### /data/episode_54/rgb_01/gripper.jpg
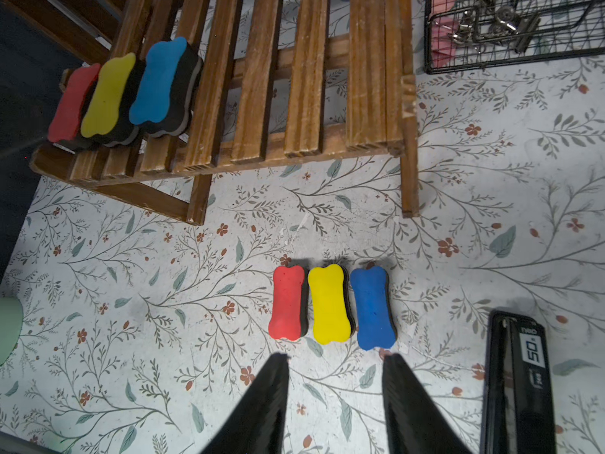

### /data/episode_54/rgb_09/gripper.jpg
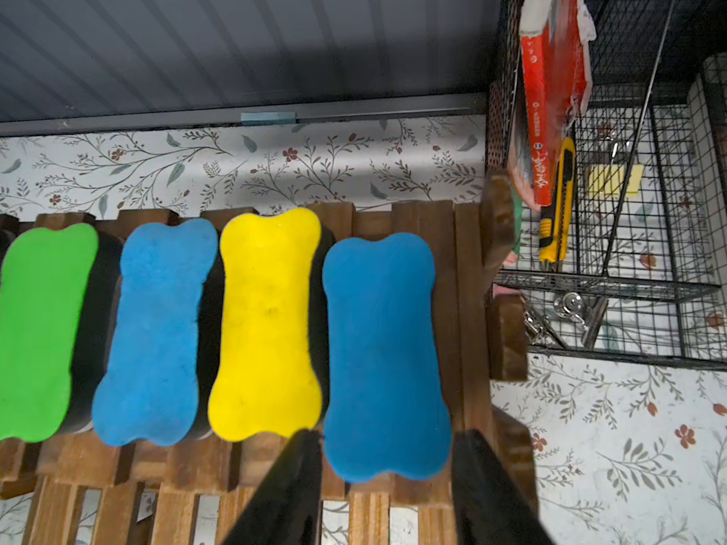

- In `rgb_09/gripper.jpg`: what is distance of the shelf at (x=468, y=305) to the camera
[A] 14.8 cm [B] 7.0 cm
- A
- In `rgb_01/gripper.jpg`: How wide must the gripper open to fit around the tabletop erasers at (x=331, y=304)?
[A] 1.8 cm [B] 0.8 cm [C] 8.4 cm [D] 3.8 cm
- D
